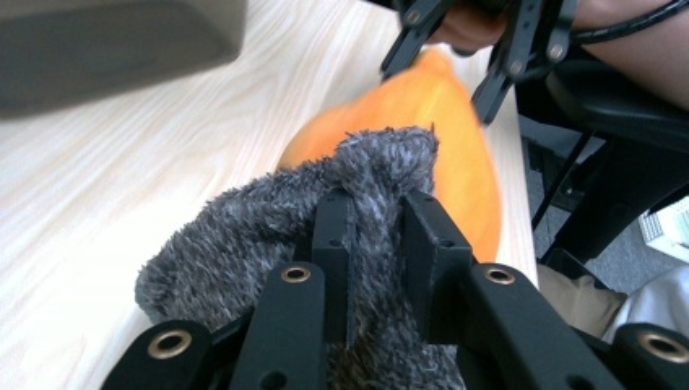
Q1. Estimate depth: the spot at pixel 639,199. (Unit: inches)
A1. About 16 inches.

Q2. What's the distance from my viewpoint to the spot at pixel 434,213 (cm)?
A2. About 9 centimetres from the camera.

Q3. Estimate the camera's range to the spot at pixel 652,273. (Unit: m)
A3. Roughly 1.19 metres.

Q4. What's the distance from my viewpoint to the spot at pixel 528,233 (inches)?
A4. Estimated at 10 inches.

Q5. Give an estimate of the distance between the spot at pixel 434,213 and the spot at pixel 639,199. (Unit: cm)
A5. About 47 centimetres apart.

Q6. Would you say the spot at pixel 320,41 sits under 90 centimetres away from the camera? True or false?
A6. True.

